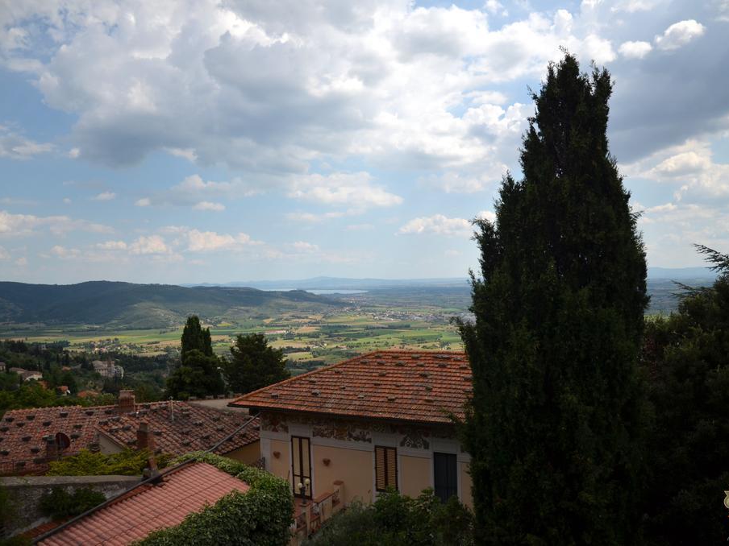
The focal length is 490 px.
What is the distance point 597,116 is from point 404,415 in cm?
792

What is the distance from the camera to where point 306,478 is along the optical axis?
1401 cm

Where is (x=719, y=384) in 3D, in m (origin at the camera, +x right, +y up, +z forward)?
(5.46, -1.72, 7.42)

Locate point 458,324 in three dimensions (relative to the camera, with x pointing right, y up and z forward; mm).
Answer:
(1532, -847, 7932)

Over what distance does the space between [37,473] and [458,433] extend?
1753cm

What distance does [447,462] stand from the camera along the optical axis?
12082 mm

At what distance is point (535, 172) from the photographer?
307 inches

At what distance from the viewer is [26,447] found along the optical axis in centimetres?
2136

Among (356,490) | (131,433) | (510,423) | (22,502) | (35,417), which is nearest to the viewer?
(510,423)

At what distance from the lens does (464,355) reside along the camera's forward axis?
15.2 m

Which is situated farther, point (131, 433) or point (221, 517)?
point (131, 433)

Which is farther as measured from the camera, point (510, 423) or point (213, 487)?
point (213, 487)

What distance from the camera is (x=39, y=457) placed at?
65.6ft

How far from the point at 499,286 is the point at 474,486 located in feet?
10.1

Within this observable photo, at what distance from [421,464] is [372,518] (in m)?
3.80

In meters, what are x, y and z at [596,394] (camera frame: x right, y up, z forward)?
(3.17, -1.66, 6.64)

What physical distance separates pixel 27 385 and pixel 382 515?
4853cm

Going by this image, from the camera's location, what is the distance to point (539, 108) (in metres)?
8.14

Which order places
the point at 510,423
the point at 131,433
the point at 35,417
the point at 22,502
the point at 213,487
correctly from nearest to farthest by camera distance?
the point at 510,423 < the point at 22,502 < the point at 213,487 < the point at 131,433 < the point at 35,417

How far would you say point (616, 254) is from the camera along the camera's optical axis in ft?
23.9

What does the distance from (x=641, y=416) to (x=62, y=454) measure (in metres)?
21.2

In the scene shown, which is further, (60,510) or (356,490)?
(356,490)

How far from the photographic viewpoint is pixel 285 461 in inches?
562
